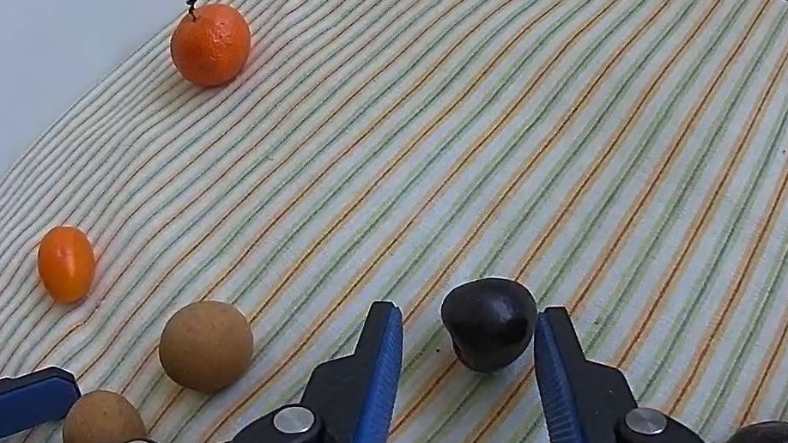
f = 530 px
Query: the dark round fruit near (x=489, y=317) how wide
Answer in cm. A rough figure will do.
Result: 2 cm.
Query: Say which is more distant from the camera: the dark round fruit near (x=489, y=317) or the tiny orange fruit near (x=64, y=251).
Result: The tiny orange fruit.
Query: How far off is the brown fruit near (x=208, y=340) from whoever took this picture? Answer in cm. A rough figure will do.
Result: 12 cm.
